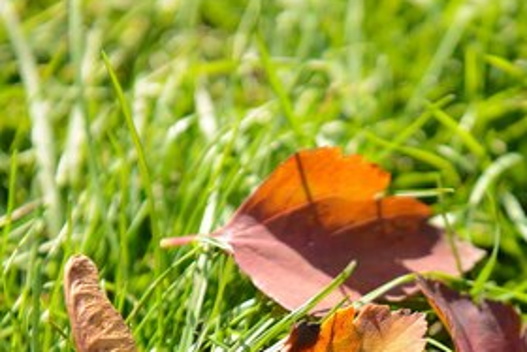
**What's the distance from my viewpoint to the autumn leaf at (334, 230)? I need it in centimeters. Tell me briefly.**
Seen from the camera, the autumn leaf at (334, 230) lies at a depth of 26.7 cm.

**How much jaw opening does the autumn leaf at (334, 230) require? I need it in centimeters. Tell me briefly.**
The physical width of the autumn leaf at (334, 230) comes out to 2.1 cm.

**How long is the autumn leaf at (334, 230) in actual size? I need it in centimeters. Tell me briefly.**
A ruler laid along the autumn leaf at (334, 230) would read about 4.2 cm.

